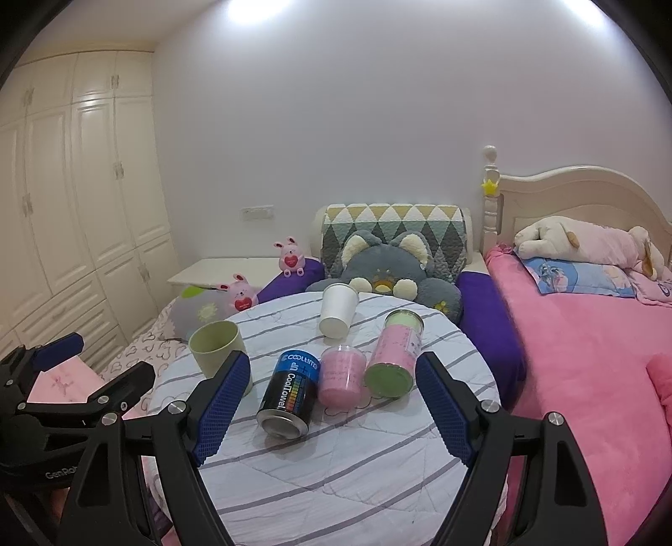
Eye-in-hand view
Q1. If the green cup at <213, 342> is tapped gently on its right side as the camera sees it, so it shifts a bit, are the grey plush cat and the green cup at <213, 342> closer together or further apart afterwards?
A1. further apart

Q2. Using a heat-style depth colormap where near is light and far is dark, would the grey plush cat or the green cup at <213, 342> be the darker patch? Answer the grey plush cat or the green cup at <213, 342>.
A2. the grey plush cat

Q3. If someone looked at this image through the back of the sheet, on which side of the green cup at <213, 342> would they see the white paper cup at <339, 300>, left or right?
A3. left

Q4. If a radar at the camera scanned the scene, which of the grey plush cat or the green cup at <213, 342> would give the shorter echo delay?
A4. the green cup

